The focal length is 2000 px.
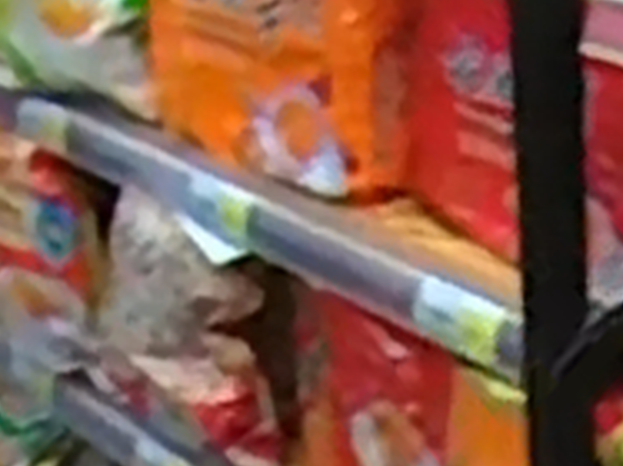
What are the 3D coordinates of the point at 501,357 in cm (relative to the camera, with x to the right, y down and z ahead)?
(11.5, 7.6, 120.8)

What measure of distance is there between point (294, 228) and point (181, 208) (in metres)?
0.15

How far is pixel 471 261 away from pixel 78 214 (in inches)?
19.45

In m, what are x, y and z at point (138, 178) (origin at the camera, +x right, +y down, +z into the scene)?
(-0.139, -0.044, 1.616)

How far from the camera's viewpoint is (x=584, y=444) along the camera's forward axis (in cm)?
121.4

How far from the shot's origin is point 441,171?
1.39 m

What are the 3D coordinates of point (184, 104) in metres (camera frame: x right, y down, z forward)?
(-0.098, -0.099, 1.553)

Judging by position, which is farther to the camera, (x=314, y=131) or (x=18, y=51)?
(x=18, y=51)

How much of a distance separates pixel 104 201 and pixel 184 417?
0.19 meters

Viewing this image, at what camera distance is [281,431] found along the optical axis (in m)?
1.57

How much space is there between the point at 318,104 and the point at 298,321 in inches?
6.90

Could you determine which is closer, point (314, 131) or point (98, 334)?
point (314, 131)

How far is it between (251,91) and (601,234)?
0.42 meters

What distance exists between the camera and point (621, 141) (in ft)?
3.75

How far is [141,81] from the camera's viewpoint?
63.96 inches

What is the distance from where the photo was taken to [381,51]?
53.96 inches

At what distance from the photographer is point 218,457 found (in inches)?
63.08

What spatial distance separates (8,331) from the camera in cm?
187.9

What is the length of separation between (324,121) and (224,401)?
257 mm

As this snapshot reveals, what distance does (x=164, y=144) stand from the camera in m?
1.59
